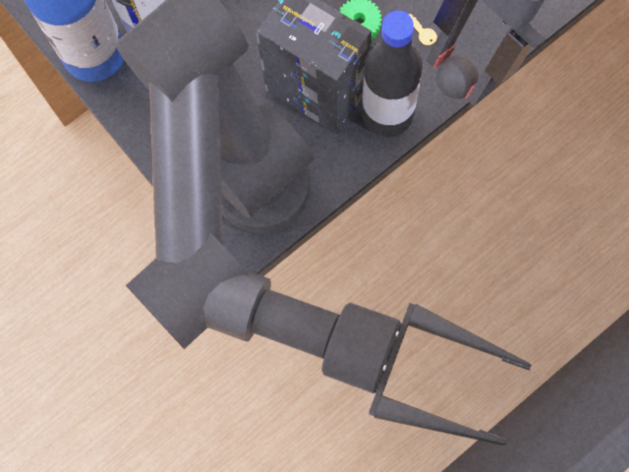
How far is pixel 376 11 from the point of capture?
4.153 feet

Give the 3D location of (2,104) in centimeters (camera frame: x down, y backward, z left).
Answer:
(-27.4, -225.0, 65.1)

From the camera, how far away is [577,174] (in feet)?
7.161

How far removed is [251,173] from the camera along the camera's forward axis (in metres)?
1.094

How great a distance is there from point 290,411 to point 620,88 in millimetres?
945

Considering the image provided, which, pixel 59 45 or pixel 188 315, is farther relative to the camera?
pixel 59 45

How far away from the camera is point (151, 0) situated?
1.173 m

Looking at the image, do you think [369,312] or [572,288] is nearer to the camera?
[369,312]

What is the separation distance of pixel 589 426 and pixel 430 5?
698mm

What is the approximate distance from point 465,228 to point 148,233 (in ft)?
2.086

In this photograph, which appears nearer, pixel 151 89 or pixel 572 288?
pixel 151 89

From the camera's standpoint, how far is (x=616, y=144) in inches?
86.49

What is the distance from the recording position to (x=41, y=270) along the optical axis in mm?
2159

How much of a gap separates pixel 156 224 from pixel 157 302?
0.245 feet

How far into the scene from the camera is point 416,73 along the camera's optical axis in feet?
3.619

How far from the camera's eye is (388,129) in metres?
1.217

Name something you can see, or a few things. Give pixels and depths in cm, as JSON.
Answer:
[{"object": "key", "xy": [425, 33], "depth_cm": 127.0}, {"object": "box", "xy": [314, 59], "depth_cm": 109.7}]

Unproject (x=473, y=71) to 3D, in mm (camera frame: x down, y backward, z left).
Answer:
(-162, -1060, -156)
